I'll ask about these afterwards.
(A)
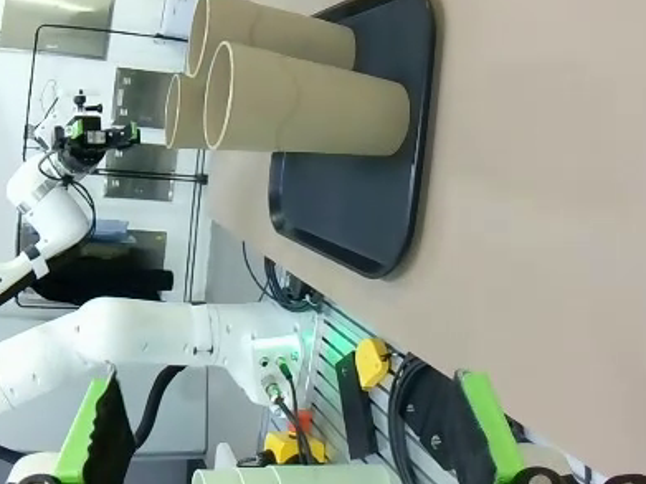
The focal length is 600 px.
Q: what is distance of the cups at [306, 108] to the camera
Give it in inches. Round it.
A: 18
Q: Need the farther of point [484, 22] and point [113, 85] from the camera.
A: point [113, 85]
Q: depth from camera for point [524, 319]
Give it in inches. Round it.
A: 14
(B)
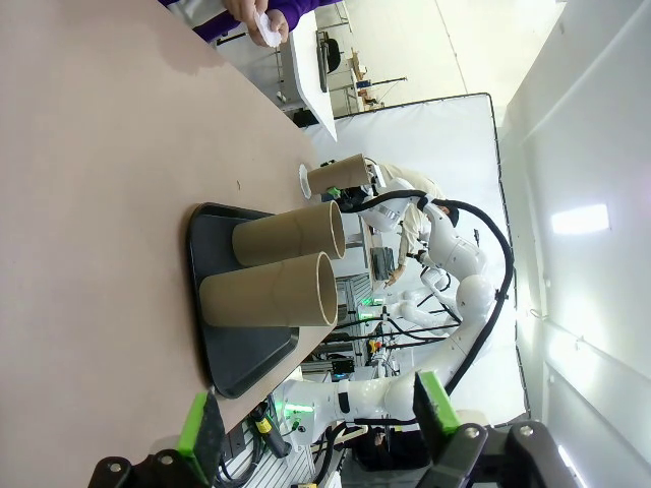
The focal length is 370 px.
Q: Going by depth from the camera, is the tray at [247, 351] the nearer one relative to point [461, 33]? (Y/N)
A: Y
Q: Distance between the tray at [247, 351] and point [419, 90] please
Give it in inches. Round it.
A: 152
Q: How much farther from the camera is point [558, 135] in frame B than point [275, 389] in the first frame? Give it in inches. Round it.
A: 68
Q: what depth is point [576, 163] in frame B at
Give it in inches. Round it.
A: 98
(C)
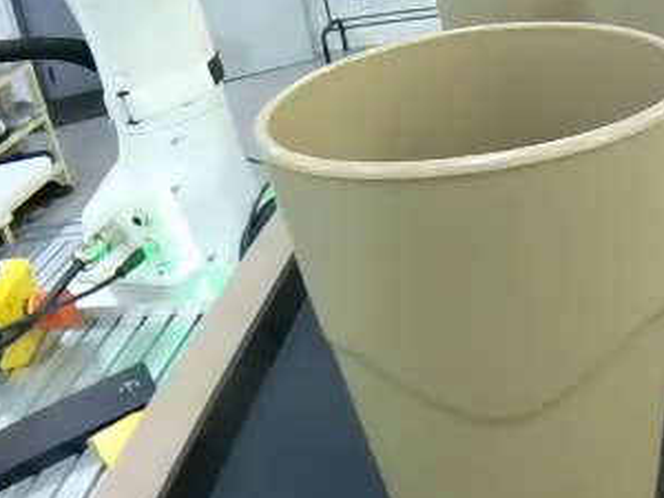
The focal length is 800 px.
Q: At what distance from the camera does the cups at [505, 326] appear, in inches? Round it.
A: 5
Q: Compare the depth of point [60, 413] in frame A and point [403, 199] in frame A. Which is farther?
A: point [60, 413] in frame A
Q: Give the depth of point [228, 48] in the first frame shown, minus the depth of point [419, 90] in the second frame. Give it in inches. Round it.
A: -127
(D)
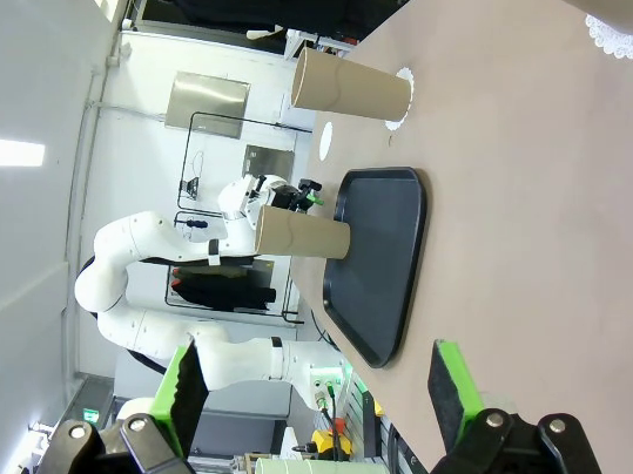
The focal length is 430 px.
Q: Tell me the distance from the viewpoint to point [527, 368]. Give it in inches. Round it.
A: 11
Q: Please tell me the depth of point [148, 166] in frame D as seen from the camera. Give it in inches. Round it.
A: 163
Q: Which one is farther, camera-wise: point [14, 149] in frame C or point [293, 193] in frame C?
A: point [14, 149] in frame C
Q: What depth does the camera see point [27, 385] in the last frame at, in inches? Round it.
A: 119
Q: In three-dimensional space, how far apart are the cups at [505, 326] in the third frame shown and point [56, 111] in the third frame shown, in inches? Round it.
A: 199
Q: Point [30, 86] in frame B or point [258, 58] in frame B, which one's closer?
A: point [30, 86] in frame B
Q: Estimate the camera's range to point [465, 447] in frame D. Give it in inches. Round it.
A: 3
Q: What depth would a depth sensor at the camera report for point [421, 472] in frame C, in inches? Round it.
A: 6
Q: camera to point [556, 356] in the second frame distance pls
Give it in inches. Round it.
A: 115
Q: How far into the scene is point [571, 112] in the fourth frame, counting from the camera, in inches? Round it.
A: 11
